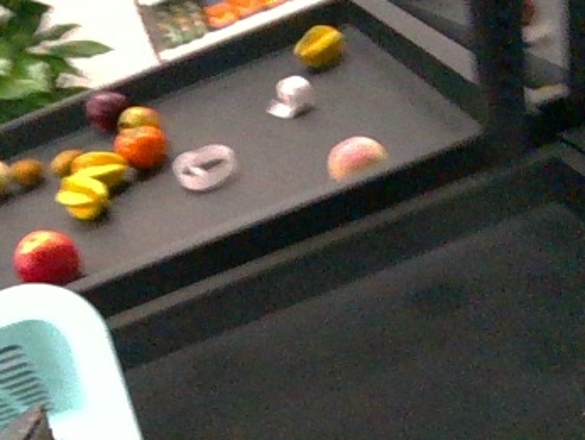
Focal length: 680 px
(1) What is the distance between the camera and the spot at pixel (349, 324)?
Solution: Roughly 77 centimetres.
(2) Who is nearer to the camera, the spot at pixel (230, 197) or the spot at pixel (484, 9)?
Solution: The spot at pixel (484, 9).
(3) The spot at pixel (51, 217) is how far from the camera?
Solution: Roughly 116 centimetres.
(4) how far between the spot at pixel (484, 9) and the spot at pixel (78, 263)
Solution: Roughly 64 centimetres.
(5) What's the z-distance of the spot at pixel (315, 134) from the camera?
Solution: Roughly 114 centimetres.
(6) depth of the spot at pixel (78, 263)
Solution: Roughly 98 centimetres.
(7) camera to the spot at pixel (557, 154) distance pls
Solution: Roughly 82 centimetres.
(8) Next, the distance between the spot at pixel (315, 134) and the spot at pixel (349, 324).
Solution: Roughly 46 centimetres.
